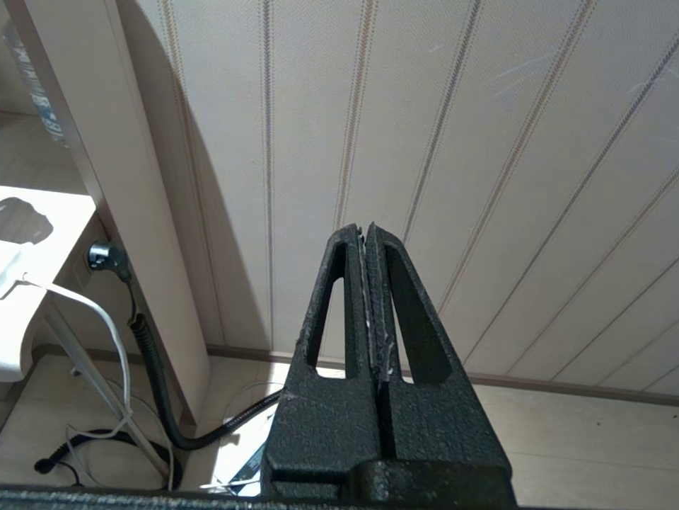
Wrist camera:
Say whether pixel (267, 235) is located less than 200 centimetres from the camera that shot this.
(a) Yes (b) No
Answer: a
How far is pixel (199, 44) from where the picture was taken?
(a) 289.9 centimetres (b) 61.4 centimetres (c) 172.8 centimetres (d) 103.0 centimetres
Answer: b
Camera-to-pixel (569, 200) range?
(a) 16.1 centimetres (b) 34.0 centimetres (c) 72.1 centimetres (d) 7.6 centimetres
Answer: c
What's the distance from my viewpoint to pixel (487, 85)?
(a) 122.6 centimetres (b) 250.4 centimetres (c) 511.4 centimetres (d) 60.0 centimetres
Answer: d
quick q: pixel (305, 76) under 100 centimetres from the cam?
(a) No (b) Yes
Answer: b
What distance separates pixel (199, 44) from pixel (487, 85)?
(a) 38.8 centimetres (b) 10.4 centimetres (c) 20.1 centimetres (d) 74.7 centimetres
Answer: a
